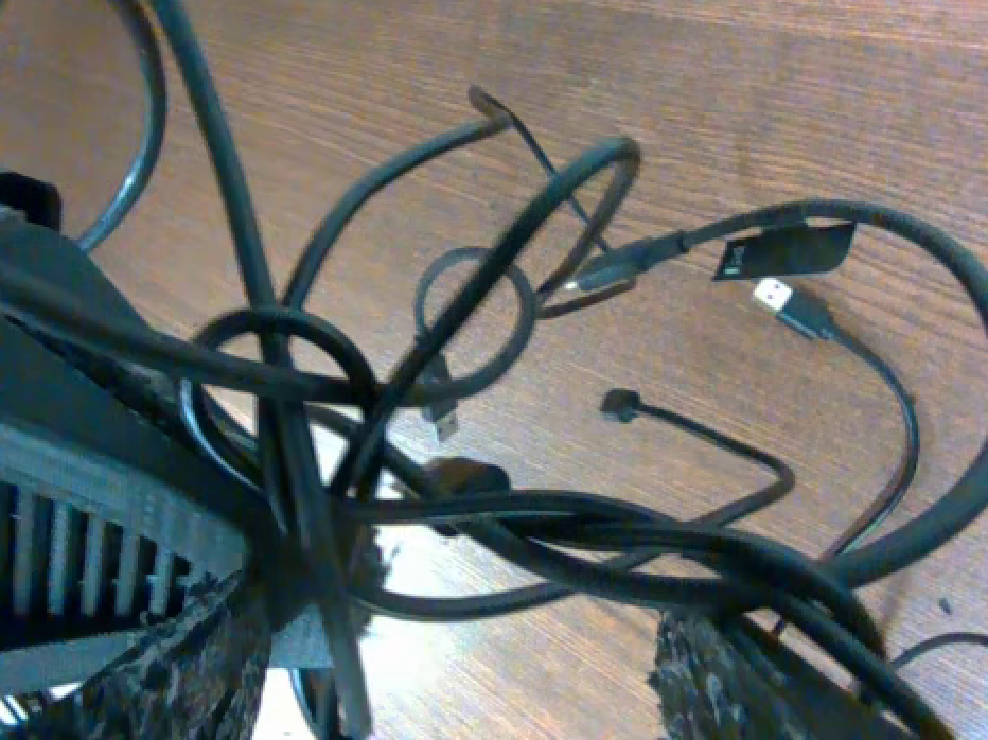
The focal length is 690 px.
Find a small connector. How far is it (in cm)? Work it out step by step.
Pixel: (802, 312)
Edge pixels: (757, 285), (833, 331)
Span in pixels = sqrt((833 - 757)**2 + (331 - 285)**2) = 89 px
Physical span ~ 3.5 cm
Distance = focal length * physical span / span in pixels = 690 * 3.5 / 89 = 27.1 cm
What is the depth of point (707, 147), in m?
0.304
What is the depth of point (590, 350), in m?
0.329
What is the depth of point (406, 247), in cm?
38.9
